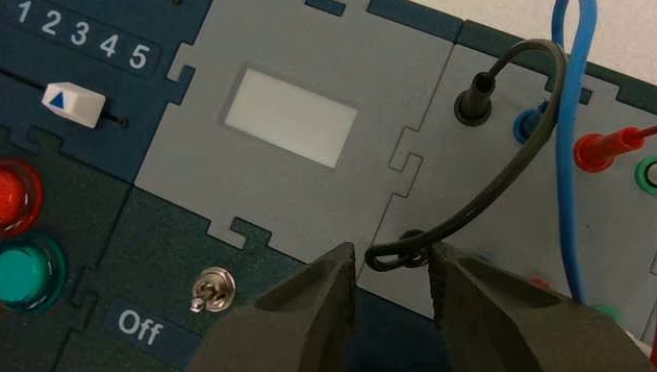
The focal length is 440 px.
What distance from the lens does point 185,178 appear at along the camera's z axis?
181mm

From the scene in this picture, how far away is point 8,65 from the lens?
20.1 centimetres

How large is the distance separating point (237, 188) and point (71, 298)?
0.081m

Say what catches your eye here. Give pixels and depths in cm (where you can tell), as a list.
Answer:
- blank white window [289,118]
- slim black plug [479,89]: 13.6 cm

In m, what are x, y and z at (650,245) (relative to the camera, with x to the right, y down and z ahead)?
(0.112, 0.021, 0.144)

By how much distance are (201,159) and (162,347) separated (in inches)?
2.92

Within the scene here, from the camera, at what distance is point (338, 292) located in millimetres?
108

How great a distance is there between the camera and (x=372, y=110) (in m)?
0.168

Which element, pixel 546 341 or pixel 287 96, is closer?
pixel 546 341

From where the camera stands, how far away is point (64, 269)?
0.613 feet

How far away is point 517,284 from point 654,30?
217 millimetres

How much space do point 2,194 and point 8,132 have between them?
29 millimetres

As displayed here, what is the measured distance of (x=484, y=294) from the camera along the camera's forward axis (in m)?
0.091

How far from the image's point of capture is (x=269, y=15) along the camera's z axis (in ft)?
0.587

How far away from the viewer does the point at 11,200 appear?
0.187 m

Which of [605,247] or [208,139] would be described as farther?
[208,139]

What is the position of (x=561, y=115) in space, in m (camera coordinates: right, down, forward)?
(0.040, -0.012, 0.072)

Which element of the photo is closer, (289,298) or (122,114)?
(289,298)
